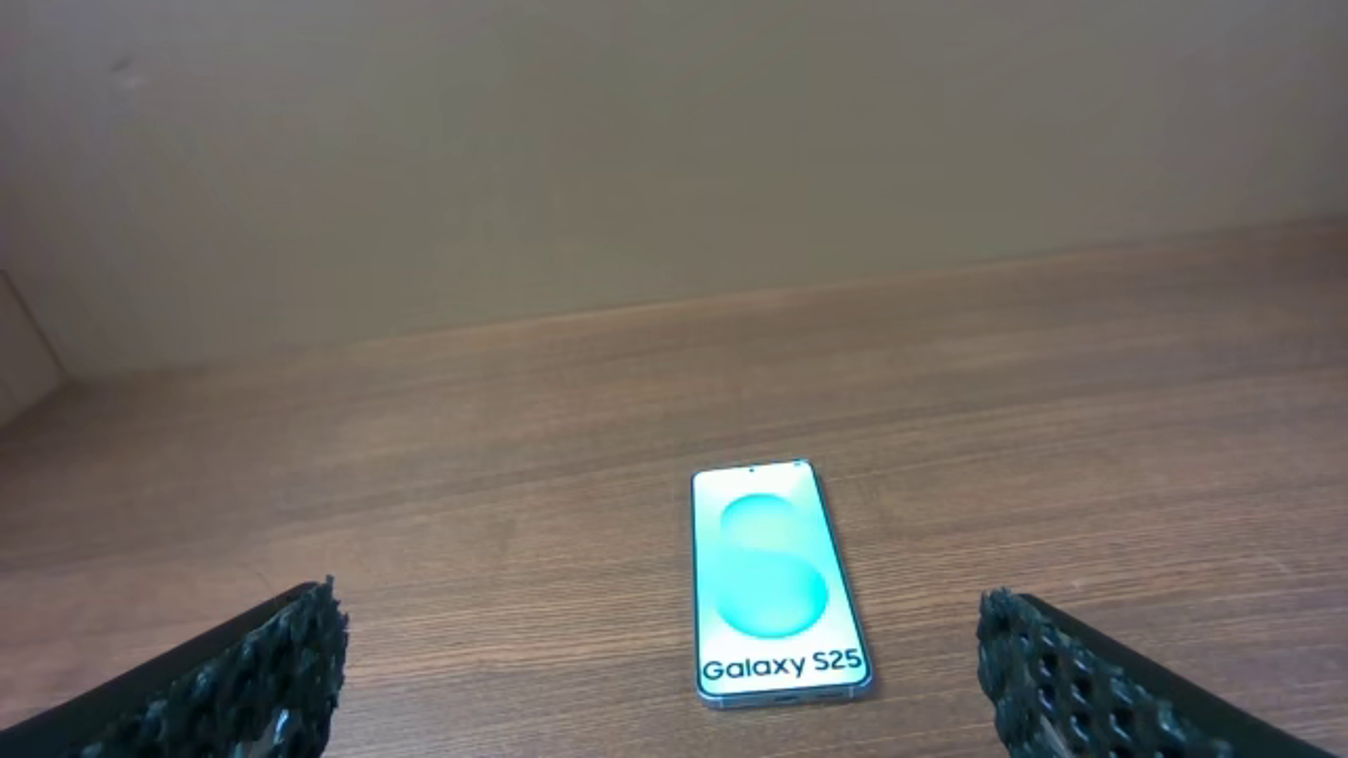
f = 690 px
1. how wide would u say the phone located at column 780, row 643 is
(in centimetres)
6.9 centimetres
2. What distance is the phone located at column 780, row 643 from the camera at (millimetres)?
286 millimetres
